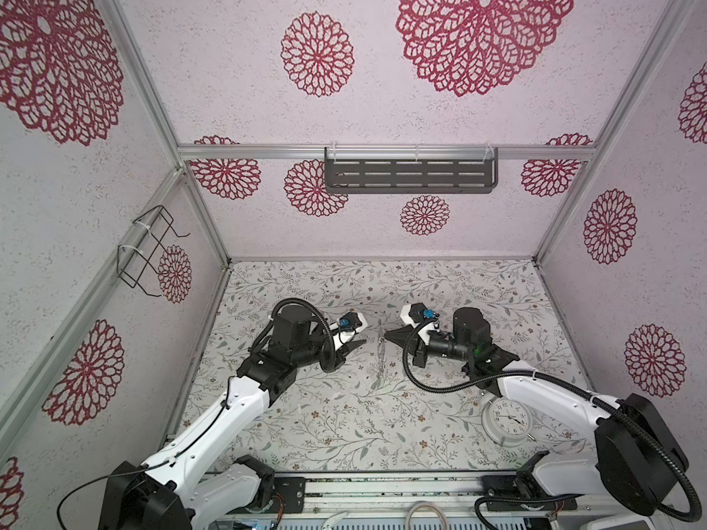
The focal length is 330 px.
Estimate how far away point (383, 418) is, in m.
0.871
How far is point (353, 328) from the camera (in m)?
0.746
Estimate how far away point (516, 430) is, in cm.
81.2
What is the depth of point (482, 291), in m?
1.147
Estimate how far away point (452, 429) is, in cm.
85.4
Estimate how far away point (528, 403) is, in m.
0.570
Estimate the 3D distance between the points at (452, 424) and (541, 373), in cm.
38.3
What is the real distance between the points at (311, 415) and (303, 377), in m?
0.114
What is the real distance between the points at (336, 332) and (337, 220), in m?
0.575
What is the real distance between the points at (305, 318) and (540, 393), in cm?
41.2
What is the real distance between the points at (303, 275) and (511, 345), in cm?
72.7
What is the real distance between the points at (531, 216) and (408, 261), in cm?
44.9
